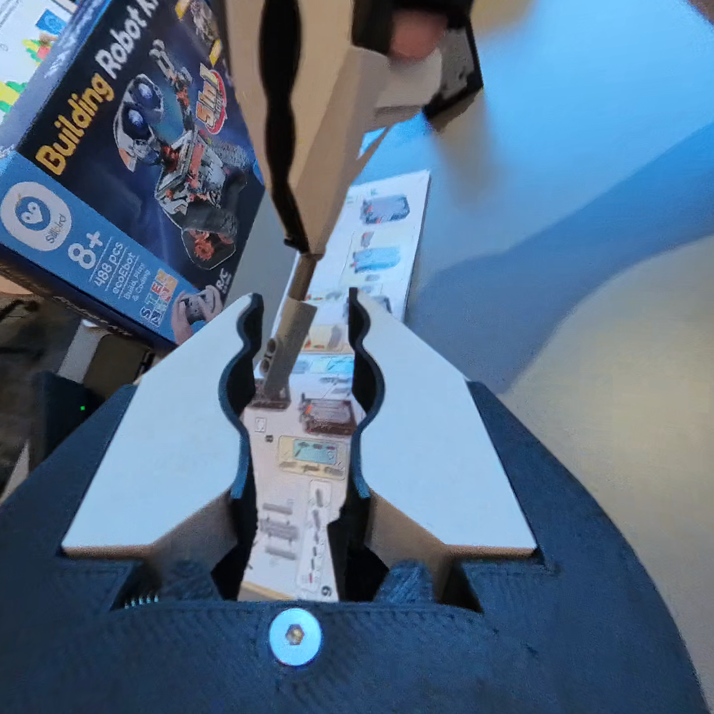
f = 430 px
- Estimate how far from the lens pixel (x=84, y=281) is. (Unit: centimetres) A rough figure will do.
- That's 30 centimetres.
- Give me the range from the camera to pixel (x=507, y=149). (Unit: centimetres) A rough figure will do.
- The depth is 37 centimetres.
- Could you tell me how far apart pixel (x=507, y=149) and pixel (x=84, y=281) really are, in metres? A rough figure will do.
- approx 0.36 metres
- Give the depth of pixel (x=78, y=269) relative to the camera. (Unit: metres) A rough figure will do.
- Pixel (x=78, y=269) sits about 0.30 metres away.
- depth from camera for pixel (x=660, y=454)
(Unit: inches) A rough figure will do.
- About 10 inches.
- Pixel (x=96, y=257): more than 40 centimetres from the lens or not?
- No.
